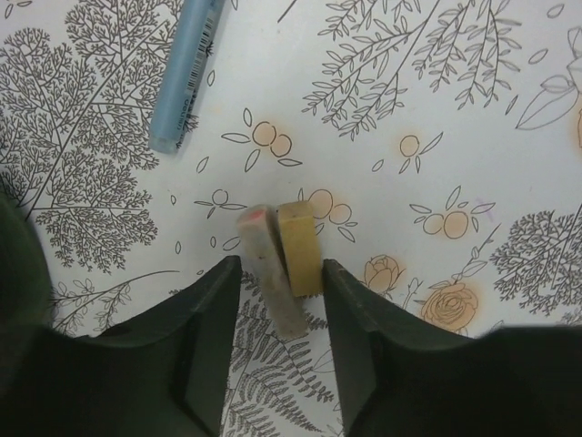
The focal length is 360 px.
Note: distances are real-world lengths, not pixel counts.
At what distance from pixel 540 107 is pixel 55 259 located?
8.34 inches

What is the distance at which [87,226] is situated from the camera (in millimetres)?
150

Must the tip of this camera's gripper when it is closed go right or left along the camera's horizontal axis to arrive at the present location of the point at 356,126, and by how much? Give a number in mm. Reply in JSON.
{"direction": "right", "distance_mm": 30}

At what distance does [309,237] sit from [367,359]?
71mm

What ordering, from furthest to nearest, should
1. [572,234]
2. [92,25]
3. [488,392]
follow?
[572,234]
[92,25]
[488,392]

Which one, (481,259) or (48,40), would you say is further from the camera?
(481,259)

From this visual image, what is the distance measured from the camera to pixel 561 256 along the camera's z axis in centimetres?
16.2

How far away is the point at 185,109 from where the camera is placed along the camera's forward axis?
12.9 cm

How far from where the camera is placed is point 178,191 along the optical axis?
0.481ft

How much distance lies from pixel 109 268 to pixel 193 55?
96 mm

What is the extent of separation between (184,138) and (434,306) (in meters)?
0.135

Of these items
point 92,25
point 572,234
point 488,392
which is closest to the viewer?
point 488,392

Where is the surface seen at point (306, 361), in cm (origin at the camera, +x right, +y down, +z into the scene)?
(1.1, 6.9, 17.6)

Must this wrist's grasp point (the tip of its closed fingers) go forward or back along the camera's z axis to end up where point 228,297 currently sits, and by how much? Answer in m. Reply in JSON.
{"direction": "back", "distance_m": 0.034}

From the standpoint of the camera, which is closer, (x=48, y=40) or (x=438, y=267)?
(x=48, y=40)

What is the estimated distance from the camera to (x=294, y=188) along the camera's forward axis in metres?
0.148

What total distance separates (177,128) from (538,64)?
5.49 inches

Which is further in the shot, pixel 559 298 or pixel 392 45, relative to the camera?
pixel 559 298

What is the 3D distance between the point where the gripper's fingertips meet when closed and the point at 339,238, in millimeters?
28

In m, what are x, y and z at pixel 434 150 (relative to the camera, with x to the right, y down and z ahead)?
(0.061, -0.029, 0.145)

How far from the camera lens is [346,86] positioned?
0.446ft

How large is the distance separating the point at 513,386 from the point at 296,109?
0.402 ft

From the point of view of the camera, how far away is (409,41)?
131 mm

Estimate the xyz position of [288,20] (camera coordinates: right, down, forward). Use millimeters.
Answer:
(2, -73, 128)

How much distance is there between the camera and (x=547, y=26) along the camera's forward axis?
132 mm

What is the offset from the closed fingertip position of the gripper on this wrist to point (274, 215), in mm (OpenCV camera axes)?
(-3, -21, 0)

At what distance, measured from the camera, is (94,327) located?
16.6 cm
